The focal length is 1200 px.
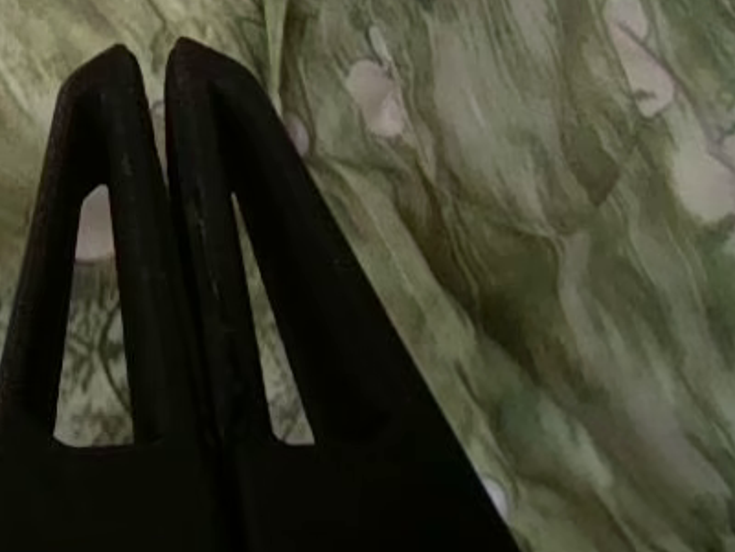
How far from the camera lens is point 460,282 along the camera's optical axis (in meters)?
0.342

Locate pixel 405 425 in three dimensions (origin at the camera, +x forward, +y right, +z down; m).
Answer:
(0.089, 0.002, 0.010)

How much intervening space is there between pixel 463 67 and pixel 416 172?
0.144ft

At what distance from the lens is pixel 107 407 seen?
261mm

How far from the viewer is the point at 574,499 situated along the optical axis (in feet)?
1.096

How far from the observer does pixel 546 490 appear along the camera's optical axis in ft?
1.085

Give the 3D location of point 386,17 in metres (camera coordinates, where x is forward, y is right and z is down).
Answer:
(0.346, 0.004, -0.073)

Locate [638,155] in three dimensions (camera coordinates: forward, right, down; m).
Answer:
(0.405, 0.081, -0.039)

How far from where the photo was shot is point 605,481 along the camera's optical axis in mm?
344

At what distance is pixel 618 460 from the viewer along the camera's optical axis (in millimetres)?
366

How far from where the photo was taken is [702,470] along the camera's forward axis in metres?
0.386

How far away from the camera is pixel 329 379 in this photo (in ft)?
0.316

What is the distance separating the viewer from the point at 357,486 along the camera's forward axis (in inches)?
3.32
